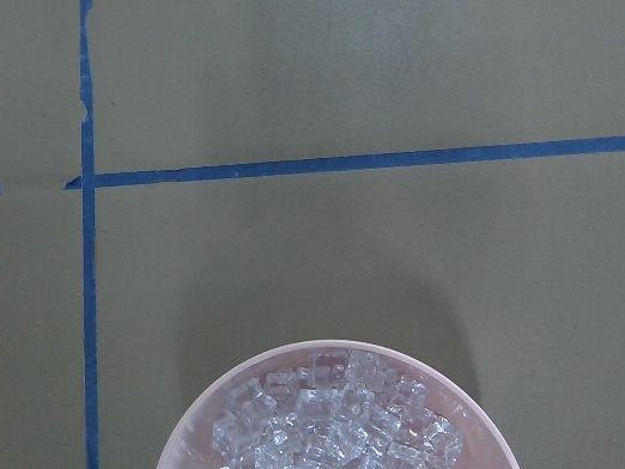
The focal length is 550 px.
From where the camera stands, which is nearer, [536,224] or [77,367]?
[536,224]

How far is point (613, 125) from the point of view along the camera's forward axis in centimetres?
37.5

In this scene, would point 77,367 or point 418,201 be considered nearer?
point 418,201

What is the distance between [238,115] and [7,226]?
0.648 ft

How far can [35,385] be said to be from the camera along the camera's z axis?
1.372ft

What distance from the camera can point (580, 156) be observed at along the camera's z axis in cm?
37.7

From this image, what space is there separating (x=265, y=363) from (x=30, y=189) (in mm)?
247

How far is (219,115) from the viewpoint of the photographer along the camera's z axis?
409 millimetres

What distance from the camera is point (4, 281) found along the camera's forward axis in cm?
42.4

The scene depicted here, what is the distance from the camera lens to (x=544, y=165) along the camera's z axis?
0.379 meters

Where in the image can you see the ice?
[334,445]

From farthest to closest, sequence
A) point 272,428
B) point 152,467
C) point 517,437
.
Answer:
point 152,467, point 517,437, point 272,428

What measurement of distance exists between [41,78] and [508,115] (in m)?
0.351

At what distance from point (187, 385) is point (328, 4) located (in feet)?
0.973

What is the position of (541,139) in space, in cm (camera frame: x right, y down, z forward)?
(15.9, -6.6, 38.0)

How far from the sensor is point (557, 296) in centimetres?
37.5

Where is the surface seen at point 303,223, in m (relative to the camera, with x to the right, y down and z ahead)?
(-0.006, -0.008, 0.398)

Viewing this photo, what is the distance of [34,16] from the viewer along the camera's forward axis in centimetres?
43.0
